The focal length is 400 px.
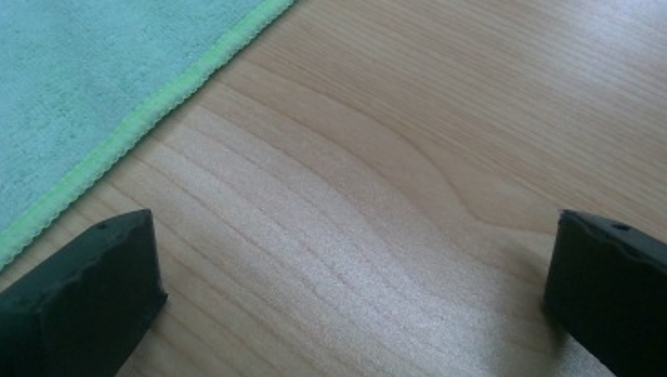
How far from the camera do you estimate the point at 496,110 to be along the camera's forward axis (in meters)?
0.12

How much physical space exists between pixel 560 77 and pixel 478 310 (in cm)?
8.3

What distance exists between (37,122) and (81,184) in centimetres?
2.8

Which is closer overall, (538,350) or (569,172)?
(538,350)

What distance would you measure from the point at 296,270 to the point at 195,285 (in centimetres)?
2.5

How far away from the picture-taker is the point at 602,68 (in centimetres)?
13.3

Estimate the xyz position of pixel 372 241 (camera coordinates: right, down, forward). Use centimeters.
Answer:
(1.0, 1.4, 10.3)

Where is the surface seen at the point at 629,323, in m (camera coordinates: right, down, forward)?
(0.050, 0.023, 0.068)

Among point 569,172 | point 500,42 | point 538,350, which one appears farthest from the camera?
point 500,42

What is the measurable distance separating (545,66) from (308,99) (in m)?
0.08

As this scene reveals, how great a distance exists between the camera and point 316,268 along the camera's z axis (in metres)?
0.10

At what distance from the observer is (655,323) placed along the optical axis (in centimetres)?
6.4

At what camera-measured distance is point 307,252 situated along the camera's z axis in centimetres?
10.1

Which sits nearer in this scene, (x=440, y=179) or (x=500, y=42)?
(x=440, y=179)

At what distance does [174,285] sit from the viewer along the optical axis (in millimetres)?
96

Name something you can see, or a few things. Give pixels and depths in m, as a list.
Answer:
- cloth [48,82]: 0.123 m

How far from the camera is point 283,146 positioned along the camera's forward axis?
4.54 inches

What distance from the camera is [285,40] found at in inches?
5.29
